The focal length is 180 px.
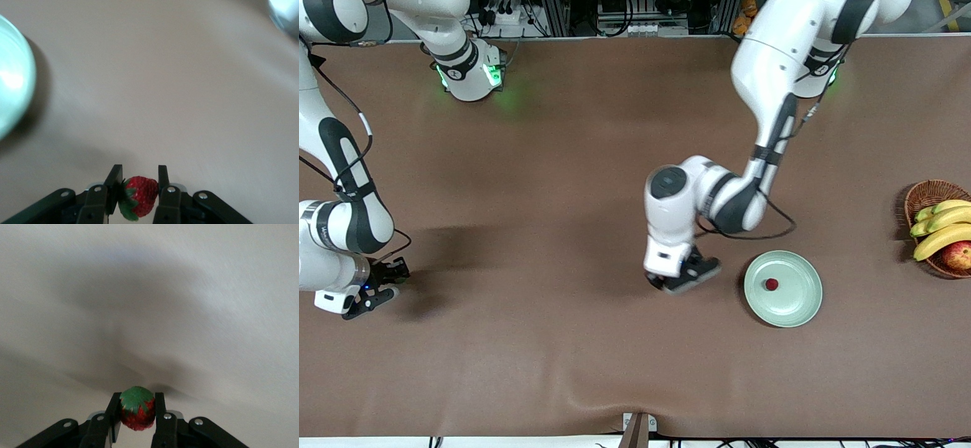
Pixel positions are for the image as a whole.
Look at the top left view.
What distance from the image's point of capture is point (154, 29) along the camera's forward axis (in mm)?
274

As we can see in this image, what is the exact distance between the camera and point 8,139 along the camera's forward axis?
0.231 metres

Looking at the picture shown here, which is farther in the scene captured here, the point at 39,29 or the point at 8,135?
the point at 39,29

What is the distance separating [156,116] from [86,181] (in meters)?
0.123

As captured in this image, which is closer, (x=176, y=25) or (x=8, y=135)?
(x=8, y=135)

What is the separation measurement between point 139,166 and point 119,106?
0.278ft

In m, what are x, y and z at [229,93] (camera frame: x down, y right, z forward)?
(-0.030, 0.113, 0.261)

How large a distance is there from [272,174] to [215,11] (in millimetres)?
258

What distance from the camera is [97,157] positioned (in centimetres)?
23.4

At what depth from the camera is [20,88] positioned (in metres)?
0.233

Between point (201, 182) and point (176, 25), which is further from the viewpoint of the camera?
point (176, 25)

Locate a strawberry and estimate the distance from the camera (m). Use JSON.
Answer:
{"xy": [138, 196], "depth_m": 0.135}

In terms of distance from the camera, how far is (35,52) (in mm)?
255

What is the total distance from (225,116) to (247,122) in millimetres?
33

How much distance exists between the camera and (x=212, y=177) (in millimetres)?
238

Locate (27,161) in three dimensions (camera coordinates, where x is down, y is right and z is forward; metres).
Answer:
(0.061, -0.157, 0.227)

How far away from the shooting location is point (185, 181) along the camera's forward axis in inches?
9.25

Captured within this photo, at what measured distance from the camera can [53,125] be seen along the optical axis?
23.8cm
